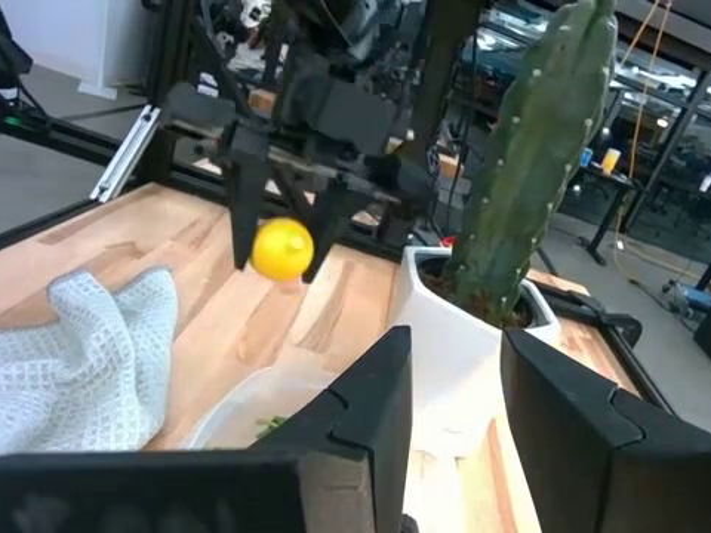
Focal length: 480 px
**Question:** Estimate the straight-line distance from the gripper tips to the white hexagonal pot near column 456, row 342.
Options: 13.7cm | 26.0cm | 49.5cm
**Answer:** 26.0cm

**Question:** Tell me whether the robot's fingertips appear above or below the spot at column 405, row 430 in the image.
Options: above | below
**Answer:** above

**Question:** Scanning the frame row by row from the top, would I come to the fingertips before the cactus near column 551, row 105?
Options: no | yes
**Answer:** no

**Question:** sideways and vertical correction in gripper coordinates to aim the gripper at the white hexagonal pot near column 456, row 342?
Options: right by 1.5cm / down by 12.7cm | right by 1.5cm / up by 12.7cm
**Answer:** right by 1.5cm / down by 12.7cm

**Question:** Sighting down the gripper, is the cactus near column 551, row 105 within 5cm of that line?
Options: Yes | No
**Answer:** No

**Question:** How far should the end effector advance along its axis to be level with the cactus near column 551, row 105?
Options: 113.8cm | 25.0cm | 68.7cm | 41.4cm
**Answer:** 25.0cm

